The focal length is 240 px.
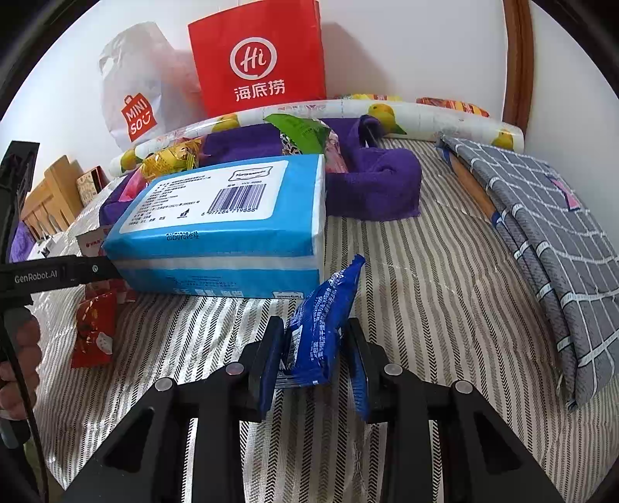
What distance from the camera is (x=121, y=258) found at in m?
0.126

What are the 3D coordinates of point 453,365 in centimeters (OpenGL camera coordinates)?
(7.6, -5.6, -10.6)

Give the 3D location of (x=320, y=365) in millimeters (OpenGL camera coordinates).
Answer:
(2, -37, -82)

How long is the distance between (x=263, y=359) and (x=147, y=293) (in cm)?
13.9

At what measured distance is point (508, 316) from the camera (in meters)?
0.120

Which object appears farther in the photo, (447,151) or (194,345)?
(447,151)

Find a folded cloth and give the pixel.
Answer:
(549, 247)

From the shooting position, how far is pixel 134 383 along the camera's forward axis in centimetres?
10.6

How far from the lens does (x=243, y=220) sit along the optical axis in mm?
111

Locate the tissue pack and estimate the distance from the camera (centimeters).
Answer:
(217, 228), 10.9 centimeters

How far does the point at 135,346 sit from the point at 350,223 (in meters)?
0.193

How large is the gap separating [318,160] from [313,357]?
0.122m

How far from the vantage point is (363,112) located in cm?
30.4

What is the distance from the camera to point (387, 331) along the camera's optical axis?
0.126 meters

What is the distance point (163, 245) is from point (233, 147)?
28.7 cm

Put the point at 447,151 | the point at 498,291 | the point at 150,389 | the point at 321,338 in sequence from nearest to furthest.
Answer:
the point at 150,389 → the point at 321,338 → the point at 498,291 → the point at 447,151

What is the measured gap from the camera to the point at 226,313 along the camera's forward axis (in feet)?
0.461

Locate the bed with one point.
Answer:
(425, 293)

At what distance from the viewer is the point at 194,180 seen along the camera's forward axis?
14.7 centimetres

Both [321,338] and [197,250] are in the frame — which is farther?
[197,250]
